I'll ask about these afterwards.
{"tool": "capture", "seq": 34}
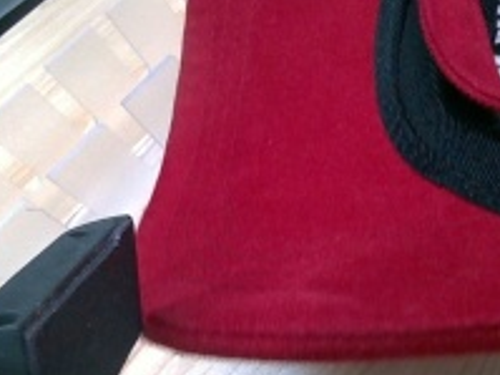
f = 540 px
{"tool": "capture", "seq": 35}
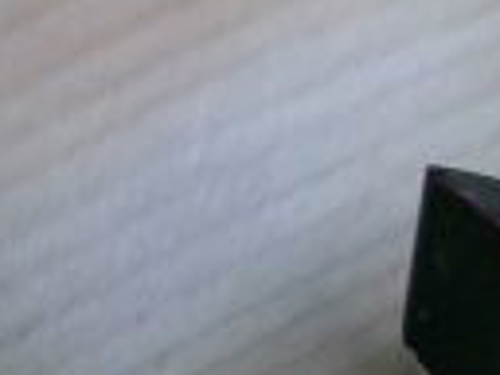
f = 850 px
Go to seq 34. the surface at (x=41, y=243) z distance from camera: 21.6 centimeters
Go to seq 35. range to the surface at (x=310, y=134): 13.0 centimeters
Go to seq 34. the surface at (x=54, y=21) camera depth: 44.5 centimeters
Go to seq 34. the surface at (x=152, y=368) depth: 21.5 centimeters
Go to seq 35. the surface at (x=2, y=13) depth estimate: 13.2 centimeters
